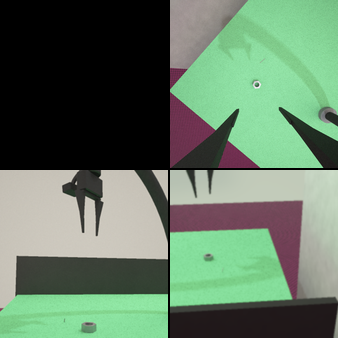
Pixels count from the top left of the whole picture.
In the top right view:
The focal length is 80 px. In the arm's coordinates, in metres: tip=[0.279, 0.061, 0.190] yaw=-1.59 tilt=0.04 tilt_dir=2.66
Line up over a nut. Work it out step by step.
Nut: at (257, 86)
Spot straight below the gripper: (255, 85)
Gap right in the image ~ 0.013 m
Gap up in the image ~ -0.007 m
Image right, in the arm's axes = (cos(yaw), sin(yaw)) = (cos(-1.59), sin(-1.59)) = (-0.019, -1.000)
Image up, in the arm's axes = (-sin(yaw), cos(yaw)) = (1.000, -0.019)
Move = gap right * image right + gap up * image up = 0.013 * (-0.019, -1.000) + (-0.007) * (1.000, -0.019) = (-0.007, -0.013) m
Goal = tip + move = (0.279, 0.061) + (-0.007, -0.013) = (0.272, 0.048) m
Distance to move = sqrt((-0.007)**2 + (-0.013)**2) = 0.015 m
Lined up before the move (within 0.02 m)? 0.015 < 0.02, so yes
